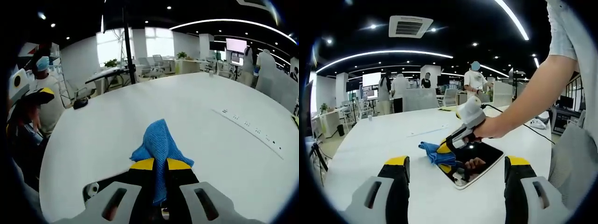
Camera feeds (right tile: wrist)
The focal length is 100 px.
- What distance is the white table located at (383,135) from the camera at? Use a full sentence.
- The distance from the camera to the white table located at (383,135) is 0.448 m.
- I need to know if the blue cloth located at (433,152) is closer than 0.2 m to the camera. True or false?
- false
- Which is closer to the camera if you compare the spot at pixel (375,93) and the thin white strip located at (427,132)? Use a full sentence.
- Of the spot at pixel (375,93) and the thin white strip located at (427,132), nearest the camera position is the thin white strip located at (427,132).
